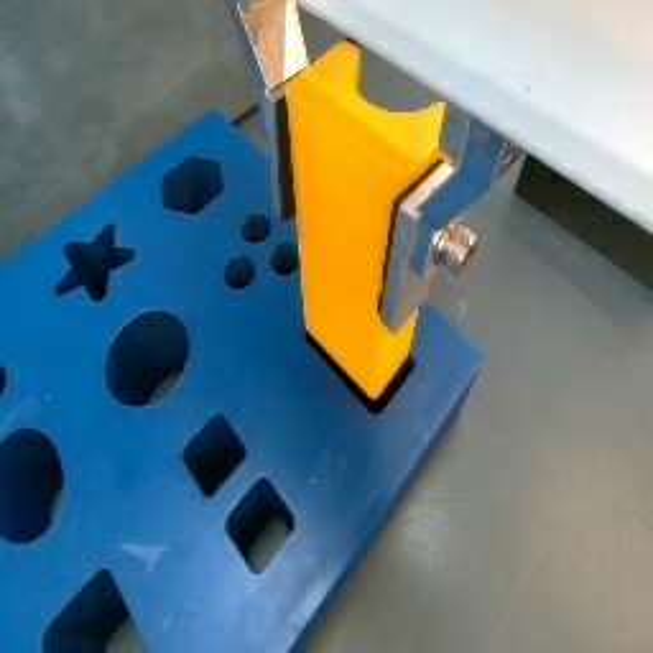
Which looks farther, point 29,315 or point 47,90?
point 47,90

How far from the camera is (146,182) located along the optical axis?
26.0cm

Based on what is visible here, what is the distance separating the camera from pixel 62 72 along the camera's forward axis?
0.951 ft

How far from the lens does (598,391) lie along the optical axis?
239mm

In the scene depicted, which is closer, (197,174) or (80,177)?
(197,174)

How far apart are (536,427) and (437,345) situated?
84 millimetres

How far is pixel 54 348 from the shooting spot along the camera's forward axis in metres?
0.208

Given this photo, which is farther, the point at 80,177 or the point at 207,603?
the point at 80,177

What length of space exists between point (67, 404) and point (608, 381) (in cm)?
30.4

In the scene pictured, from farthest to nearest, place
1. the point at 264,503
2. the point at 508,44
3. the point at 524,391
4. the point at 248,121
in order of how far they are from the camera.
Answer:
the point at 248,121 → the point at 524,391 → the point at 264,503 → the point at 508,44

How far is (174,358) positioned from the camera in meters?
0.245

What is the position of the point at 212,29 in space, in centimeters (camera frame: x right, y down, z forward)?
(-9.1, -19.3, 33.9)

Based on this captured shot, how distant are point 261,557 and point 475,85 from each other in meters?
0.190

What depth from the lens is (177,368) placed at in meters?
0.253

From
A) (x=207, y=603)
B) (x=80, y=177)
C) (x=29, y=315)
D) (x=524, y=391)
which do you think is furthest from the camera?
(x=80, y=177)

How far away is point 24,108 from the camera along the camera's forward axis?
11.05 inches

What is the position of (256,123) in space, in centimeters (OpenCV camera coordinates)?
(-5.7, -14.1, 36.3)

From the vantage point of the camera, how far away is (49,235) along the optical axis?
24.3 centimetres

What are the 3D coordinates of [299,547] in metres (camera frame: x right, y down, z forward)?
(-0.008, 0.067, 0.162)

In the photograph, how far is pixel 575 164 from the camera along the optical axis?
0.216ft

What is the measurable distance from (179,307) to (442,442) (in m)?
0.158

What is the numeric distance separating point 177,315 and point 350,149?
0.133 metres

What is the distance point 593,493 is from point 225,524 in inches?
7.63
